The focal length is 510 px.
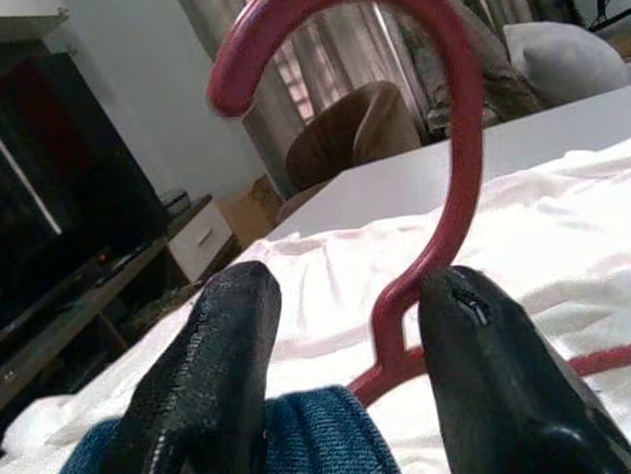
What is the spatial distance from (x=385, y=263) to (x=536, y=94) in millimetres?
741

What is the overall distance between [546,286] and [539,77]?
0.855 m

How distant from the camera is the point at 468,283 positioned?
0.093 metres

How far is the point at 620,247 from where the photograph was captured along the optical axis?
37.6cm

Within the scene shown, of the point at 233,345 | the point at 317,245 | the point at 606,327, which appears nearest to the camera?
the point at 233,345

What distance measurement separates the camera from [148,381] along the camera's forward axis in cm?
6.6

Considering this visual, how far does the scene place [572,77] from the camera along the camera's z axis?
1035mm

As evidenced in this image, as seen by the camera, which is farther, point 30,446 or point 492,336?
point 30,446

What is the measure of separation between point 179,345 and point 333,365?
35.4 centimetres

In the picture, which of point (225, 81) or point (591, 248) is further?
point (591, 248)

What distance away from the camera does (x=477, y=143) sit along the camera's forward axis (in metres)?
0.116

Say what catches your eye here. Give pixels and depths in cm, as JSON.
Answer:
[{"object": "hook stem", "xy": [470, 131], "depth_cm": 11.5}]

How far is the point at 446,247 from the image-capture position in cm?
11.9

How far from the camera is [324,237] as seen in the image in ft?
2.345

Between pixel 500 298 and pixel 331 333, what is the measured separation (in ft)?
1.269

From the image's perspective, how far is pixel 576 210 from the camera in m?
0.456

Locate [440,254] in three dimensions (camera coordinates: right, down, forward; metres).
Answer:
(0.029, 0.004, 0.119)

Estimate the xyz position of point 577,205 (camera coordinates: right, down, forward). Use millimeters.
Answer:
(236, -28, 463)
